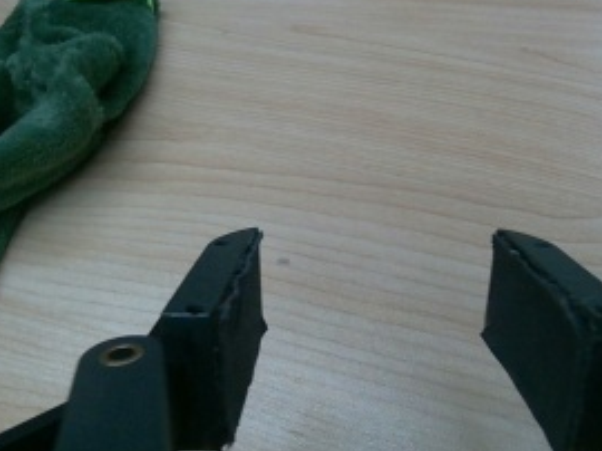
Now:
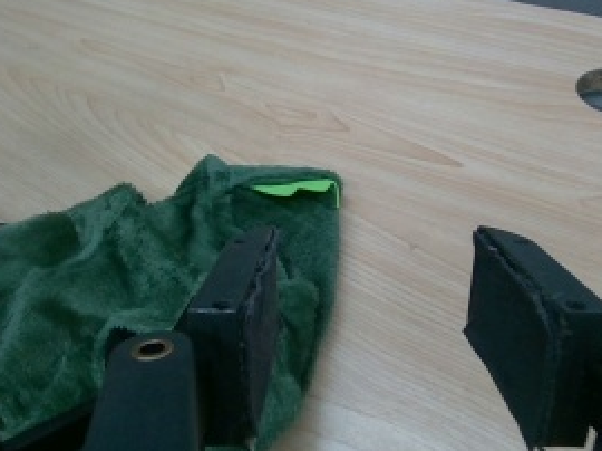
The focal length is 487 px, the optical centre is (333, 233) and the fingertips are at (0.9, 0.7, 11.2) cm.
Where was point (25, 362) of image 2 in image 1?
out of view
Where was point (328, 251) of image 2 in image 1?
[140, 29]
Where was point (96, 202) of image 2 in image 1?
out of view
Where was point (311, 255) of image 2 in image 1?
[120, 33]
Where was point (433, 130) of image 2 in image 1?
out of view
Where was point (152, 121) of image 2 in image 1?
out of view
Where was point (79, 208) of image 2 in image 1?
out of view
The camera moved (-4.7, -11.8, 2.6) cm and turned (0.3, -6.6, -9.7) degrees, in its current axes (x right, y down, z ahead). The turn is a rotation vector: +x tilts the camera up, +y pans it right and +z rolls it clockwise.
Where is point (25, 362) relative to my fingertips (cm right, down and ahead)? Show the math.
Same point in image 1: out of view, so can't triangulate
Depth by eye ≈ 18.8 cm
Right of the camera = (x - centre x) * depth / focal length = (25 - 333) * 18.8 / 487 = -11.9 cm
Down from the camera = (y - centre y) * depth / focal length = (362 - 233) * 18.8 / 487 = 5.0 cm
From the fingertips = (right, down, depth) - fingertips = (-11.9, 5.0, 18.8) - (0.9, 0.7, 11.2) = (-12.8, 4.3, 7.6) cm
Would closing now pinch that exact spot? no
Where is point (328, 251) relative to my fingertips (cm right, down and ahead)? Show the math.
Same point in image 1: (140, 29)
Lens distortion: small
Without the rotation = (140, 29) rotated by (-0.3, 6.6, 9.7) degrees = (237, 15)
Parallax in y = 15 - 251 = -236 px
Pixels from centre = 15 - 233 = -218 px
Depth = (focal length * move down - pixels from centre * move ahead) / parallax = (487 * (-11.8) - (-218) * 2.6) / (-236) = (-5746.6 - (-566.8)) / (-236) = -5179.8 / (-236) = 21.9 cm
Right of the camera = (x - centre x) * depth / focal length = (328 - 333) * 21.9 / 487 = -0.2 cm
Down from the camera = (y - centre y) * depth / focal length = (251 - 233) * 21.9 / 487 = 0.8 cm
From the fingertips = (right, down, depth) - fingertips = (-0.2, 0.8, 21.9) - (0.9, 0.7, 11.2) = (-1.1, 0.1, 10.7) cm
Would closing now pinch that exact spot? no
